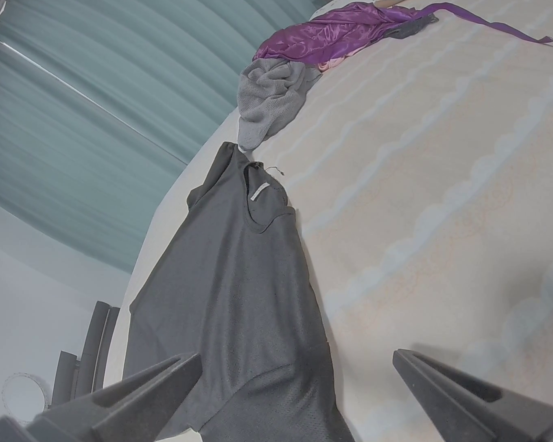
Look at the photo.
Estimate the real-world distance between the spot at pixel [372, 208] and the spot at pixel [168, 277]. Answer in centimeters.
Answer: 42.3 cm
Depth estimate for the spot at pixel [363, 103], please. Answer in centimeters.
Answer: 24.3 cm
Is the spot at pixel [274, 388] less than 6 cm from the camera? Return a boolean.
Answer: false
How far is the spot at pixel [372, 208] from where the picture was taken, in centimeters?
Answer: 15.4 cm
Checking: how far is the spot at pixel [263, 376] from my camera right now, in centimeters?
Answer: 13.3 cm
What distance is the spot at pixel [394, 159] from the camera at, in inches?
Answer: 6.4 in
